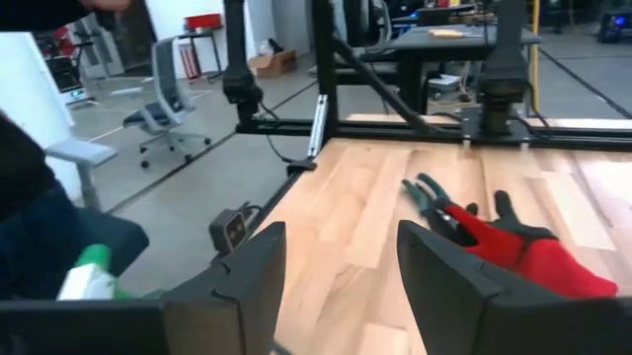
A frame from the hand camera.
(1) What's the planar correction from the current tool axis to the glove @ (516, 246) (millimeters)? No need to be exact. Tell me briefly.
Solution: 209 mm right and 132 mm down, then it's aligned.
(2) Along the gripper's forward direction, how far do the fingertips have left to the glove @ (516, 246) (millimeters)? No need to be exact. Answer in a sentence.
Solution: That'd be 201 mm.
